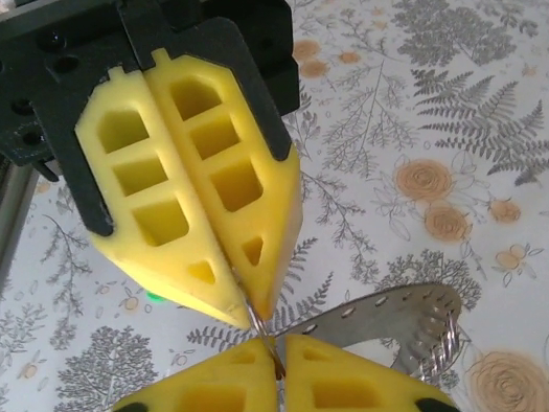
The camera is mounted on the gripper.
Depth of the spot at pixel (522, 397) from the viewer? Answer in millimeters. 204
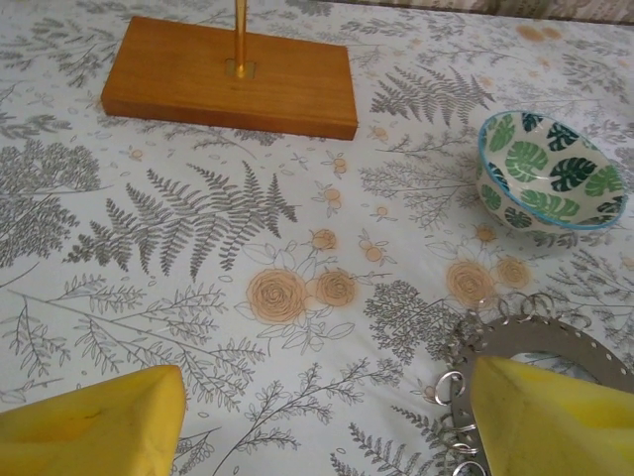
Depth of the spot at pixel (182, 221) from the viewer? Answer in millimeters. 277
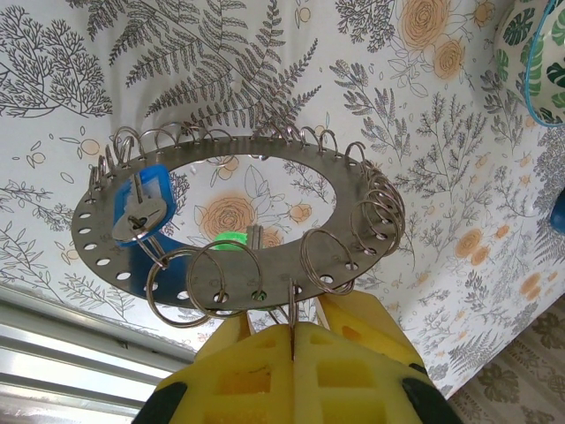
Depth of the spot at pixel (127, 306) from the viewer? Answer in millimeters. 249
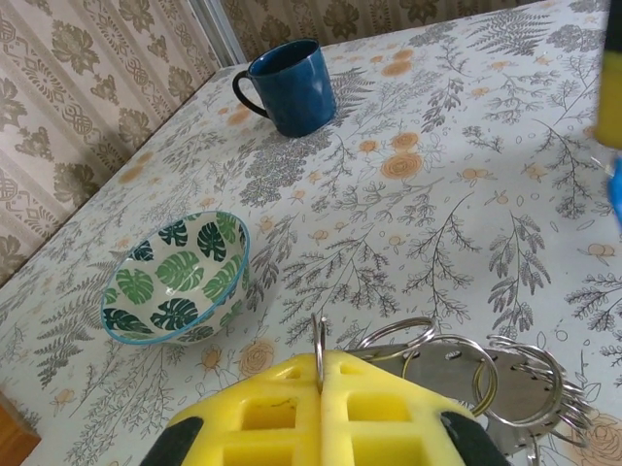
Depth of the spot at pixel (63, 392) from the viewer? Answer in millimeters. 307
